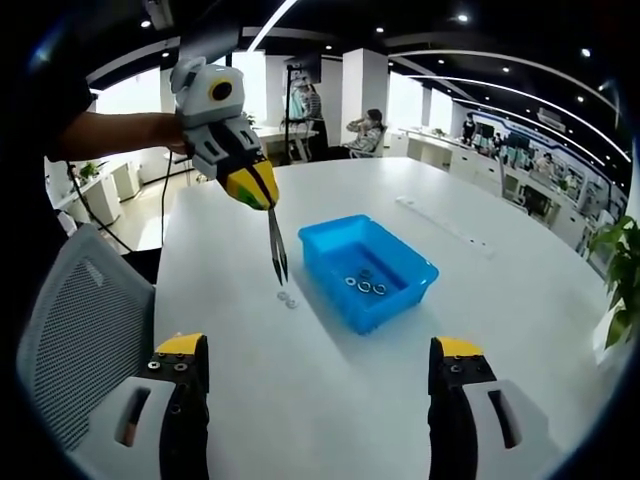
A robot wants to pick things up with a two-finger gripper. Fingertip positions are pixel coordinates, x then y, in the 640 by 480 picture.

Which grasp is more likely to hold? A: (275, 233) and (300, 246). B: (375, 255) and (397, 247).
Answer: B

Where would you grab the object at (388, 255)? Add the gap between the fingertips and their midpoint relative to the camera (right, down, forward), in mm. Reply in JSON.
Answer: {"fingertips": [[302, 276], [335, 263]], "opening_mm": 50, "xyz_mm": [-2, 33, 273]}

